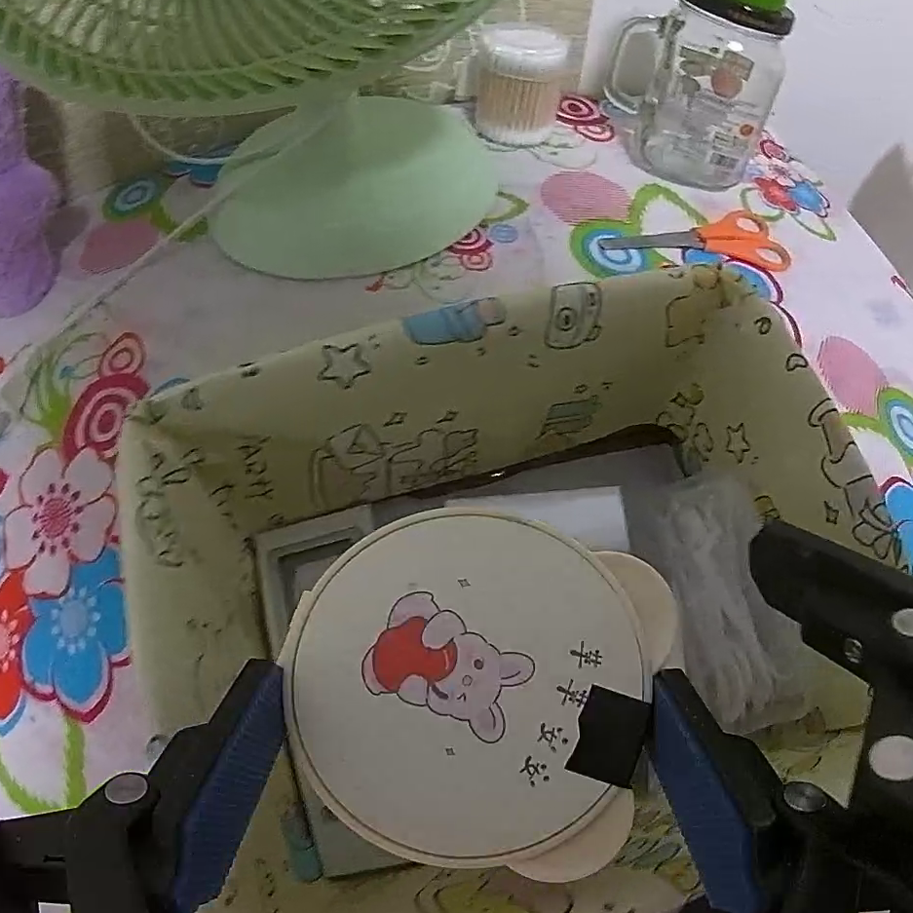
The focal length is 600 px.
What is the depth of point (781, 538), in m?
0.107
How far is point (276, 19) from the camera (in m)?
0.132
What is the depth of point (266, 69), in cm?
15.7
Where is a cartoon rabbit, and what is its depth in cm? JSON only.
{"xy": [425, 658], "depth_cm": 11.6}
